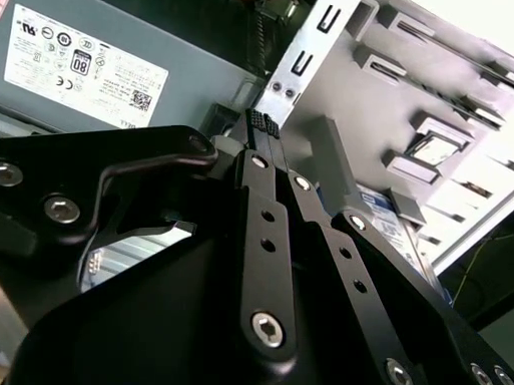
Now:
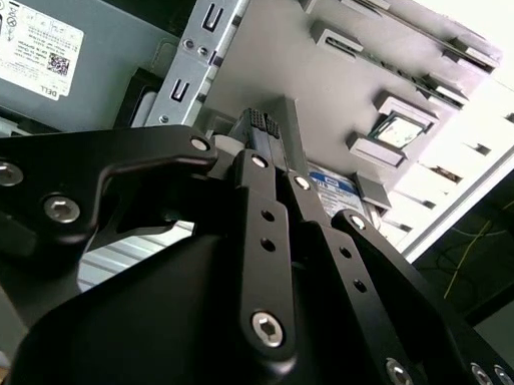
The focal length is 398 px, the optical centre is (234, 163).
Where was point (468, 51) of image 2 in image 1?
[508, 75]
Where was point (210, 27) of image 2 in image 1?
[298, 72]
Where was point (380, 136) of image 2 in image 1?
[416, 155]
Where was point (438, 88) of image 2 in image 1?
[477, 110]
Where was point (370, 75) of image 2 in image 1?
[409, 96]
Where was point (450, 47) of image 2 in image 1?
[489, 70]
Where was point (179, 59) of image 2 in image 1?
[265, 100]
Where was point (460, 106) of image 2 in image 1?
[497, 127]
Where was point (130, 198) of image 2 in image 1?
on the gripper
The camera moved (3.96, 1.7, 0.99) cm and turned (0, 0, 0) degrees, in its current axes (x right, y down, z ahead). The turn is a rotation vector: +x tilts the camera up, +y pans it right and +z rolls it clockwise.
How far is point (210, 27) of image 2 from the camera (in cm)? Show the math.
In image 1: (298, 72)
Lens distortion: small
Without the rotation = (298, 72) rotated by (0, 0, 0) degrees = (298, 72)
Parallax in x = 298 - 210 = 88 px
Pixels from centre = 298 - 234 = 64 px
Depth = (focal length * move right - pixels from centre * move ahead) / parallax = (398 * 3.96 - 64 * 0.99) / 88 = (1576.08 - 63.36) / 88 = 1512.72 / 88 = 17.2 cm
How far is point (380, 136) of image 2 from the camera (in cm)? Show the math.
In image 1: (416, 155)
Lens distortion: small
Without the rotation = (416, 155) rotated by (0, 0, 0) degrees = (416, 155)
Parallax in x = 416 - 380 = 36 px
Pixels from centre = 416 - 234 = 182 px
Depth = (focal length * move right - pixels from centre * move ahead) / parallax = (398 * 3.96 - 182 * 0.99) / 36 = (1576.08 - 180.18) / 36 = 1395.9 / 36 = 38.8 cm
